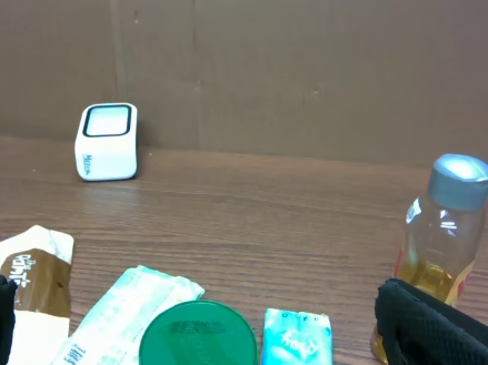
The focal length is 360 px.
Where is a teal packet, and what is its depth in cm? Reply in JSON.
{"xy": [298, 331], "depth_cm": 26.9}
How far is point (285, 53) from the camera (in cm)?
54.9
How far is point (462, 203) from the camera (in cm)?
21.4
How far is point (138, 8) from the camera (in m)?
0.576
